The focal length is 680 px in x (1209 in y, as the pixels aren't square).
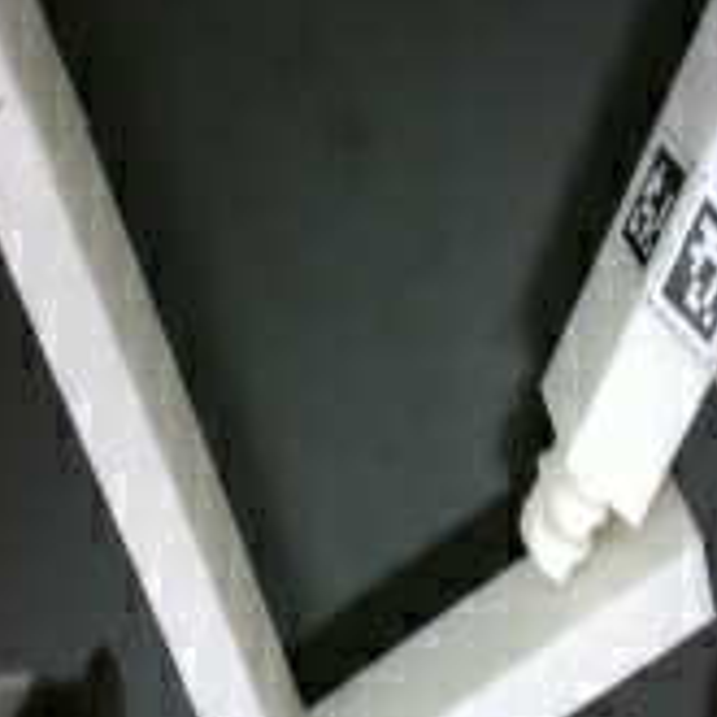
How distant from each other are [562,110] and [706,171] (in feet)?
0.148

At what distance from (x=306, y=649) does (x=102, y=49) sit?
144 mm

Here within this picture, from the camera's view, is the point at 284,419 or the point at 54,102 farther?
the point at 284,419

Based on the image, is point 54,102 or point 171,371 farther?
point 171,371

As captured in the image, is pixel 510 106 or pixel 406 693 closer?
pixel 510 106

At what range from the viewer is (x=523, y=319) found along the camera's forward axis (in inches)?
9.48

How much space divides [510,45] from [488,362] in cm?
6.3

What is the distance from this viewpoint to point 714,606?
27.3 centimetres

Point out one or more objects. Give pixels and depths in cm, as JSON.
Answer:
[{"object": "white corner rail", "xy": [145, 406], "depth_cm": 21.7}, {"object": "tagged leg", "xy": [688, 267], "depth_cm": 20.5}]

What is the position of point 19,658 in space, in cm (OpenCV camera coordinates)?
(-13.1, 6.5, 27.0)

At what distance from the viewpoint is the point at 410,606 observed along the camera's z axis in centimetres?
26.8

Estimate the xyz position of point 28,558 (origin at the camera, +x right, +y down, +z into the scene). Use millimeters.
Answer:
(-123, 42, 259)

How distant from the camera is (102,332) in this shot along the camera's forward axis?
0.209m

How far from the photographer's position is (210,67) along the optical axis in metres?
0.217

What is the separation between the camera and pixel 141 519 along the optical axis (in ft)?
0.737

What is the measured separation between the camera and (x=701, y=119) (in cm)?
20.3

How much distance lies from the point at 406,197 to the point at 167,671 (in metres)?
0.142

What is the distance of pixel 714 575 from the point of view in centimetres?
26.9
